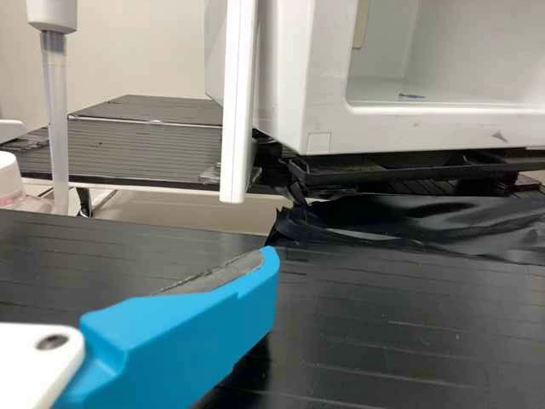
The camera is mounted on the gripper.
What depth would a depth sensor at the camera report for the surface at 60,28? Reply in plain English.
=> The picture puts the surface at 60,28 at a depth of 29.2 centimetres.
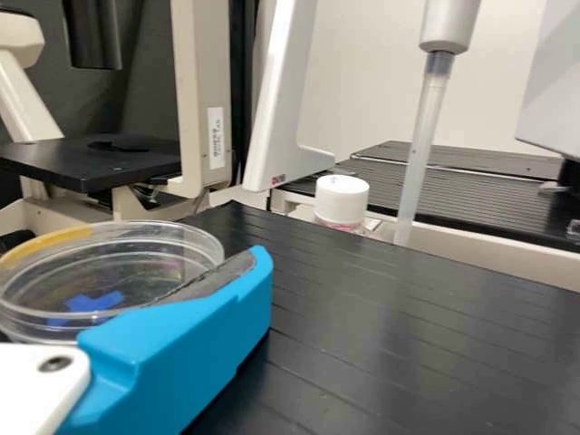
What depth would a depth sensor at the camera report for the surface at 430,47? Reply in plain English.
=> The picture puts the surface at 430,47 at a depth of 29.3 centimetres.
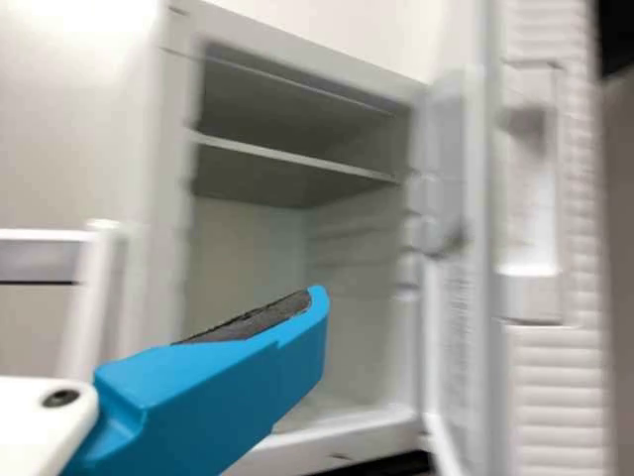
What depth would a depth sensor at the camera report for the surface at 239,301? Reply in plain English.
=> The picture puts the surface at 239,301 at a depth of 66.9 centimetres.
